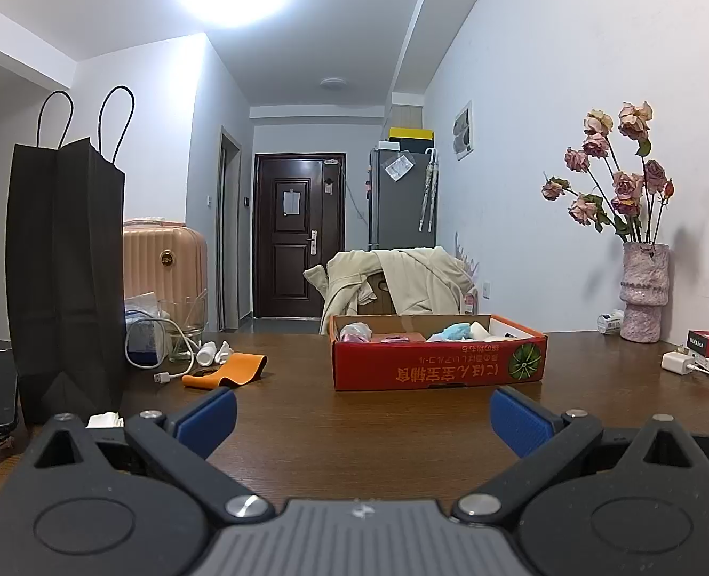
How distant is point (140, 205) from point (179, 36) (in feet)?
4.800

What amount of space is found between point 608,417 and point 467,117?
2.312 metres

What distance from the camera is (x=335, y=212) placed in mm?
4956

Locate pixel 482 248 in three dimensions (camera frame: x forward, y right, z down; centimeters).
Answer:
(218.3, 72.6, -22.8)

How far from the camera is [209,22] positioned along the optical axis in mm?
2448

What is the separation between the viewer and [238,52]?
302.1 cm

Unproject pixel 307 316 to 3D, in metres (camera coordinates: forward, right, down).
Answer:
(5.013, -0.595, 0.360)

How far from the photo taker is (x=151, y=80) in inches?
102.49

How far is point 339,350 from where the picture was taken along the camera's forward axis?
0.525 metres

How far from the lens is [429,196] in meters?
3.241

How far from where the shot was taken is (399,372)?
534 millimetres

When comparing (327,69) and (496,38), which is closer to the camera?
(496,38)

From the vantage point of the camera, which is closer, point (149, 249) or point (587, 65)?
point (149, 249)

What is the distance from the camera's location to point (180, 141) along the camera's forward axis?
2.676 m

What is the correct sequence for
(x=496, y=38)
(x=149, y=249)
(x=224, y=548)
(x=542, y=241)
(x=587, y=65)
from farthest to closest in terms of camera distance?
1. (x=496, y=38)
2. (x=542, y=241)
3. (x=587, y=65)
4. (x=149, y=249)
5. (x=224, y=548)

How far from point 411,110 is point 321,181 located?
1583mm

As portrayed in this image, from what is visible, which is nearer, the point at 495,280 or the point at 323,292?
the point at 323,292

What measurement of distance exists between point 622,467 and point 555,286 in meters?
1.488

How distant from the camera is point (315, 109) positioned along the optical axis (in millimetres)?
4521

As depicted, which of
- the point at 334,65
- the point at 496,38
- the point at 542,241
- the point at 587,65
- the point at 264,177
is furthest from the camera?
the point at 264,177

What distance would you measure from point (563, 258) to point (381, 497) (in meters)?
1.285

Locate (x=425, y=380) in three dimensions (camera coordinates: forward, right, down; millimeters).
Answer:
(539, 99, 129)

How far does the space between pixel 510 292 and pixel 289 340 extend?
132.1cm
